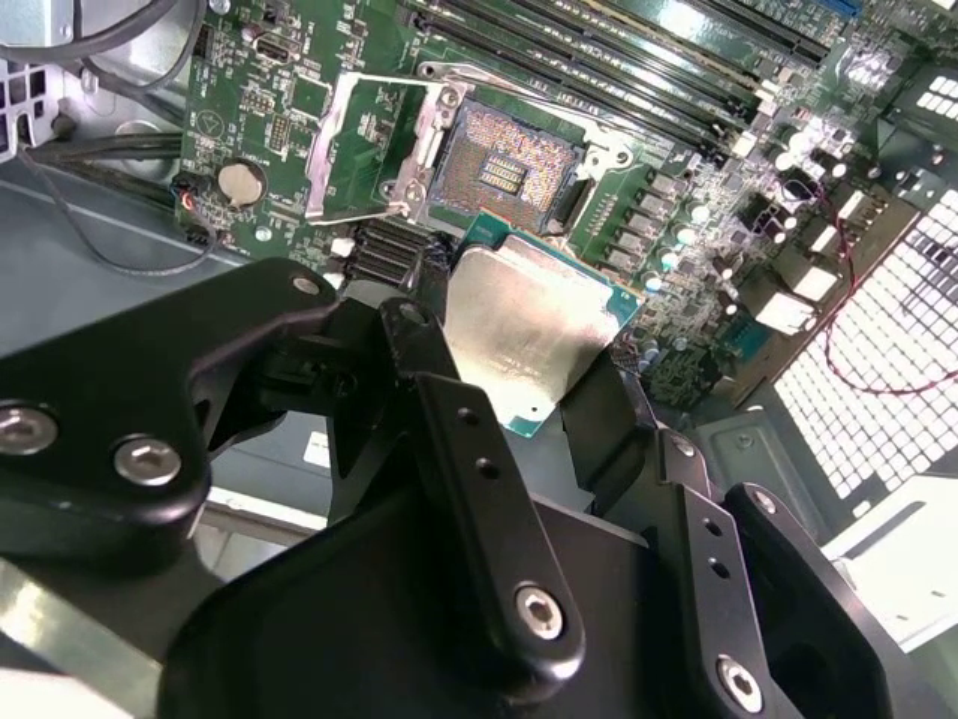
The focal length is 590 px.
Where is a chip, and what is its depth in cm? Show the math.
Location: (524, 337)
Endpoints: (447, 286), (586, 370)
Apparent span = √((586 - 447)² + (370 - 286)²) = 162 px
Actual span ≈ 4.1 cm
Distance = focal length · actual span / apparent span = 590 · 4.1 / 162 = 14.9 cm
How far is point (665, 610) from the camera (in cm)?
8.0
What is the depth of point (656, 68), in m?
0.247
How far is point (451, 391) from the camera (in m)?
0.092
